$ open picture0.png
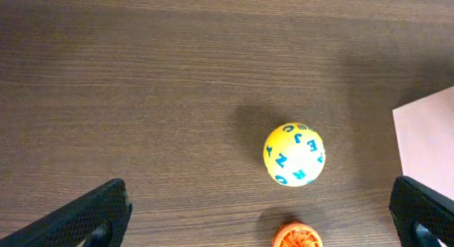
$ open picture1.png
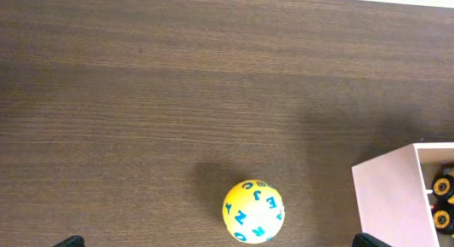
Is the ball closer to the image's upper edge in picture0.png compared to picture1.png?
Yes.
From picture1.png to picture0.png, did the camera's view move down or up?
Down.
